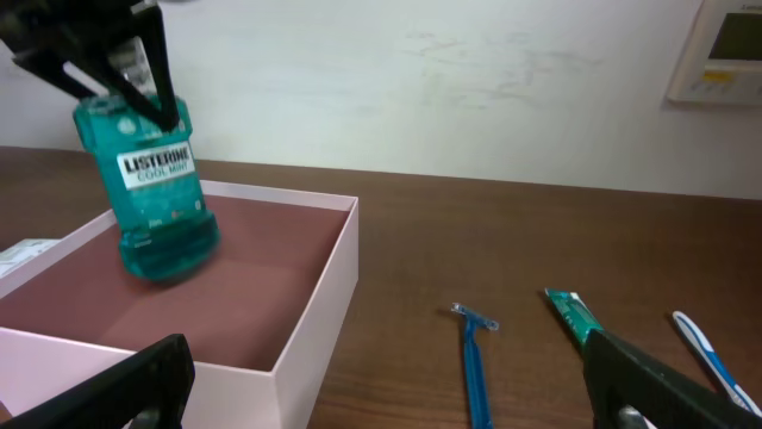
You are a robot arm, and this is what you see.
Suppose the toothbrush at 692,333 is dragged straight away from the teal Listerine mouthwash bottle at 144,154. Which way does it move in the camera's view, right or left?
right
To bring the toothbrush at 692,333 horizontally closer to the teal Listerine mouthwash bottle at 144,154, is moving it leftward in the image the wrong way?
no
